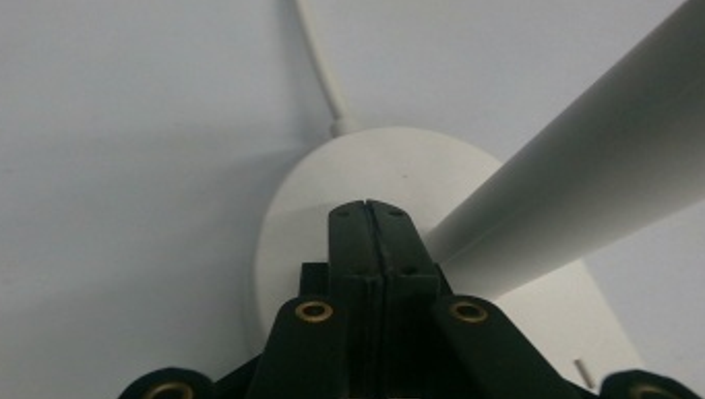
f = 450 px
viewer distance to the surface at (x=348, y=269): 8 cm
the surface at (x=149, y=197) or the surface at (x=5, y=335) farther away: the surface at (x=149, y=197)
measured depth of the surface at (x=400, y=110): 19 cm
distance from the surface at (x=383, y=259) to the surface at (x=400, y=110): 12 cm
closer one (the surface at (x=491, y=108), the surface at (x=383, y=259)): the surface at (x=383, y=259)
3D distance between the surface at (x=145, y=275) and the surface at (x=149, y=197): 3 cm
lens-to-surface at (x=145, y=275) distance: 13 cm
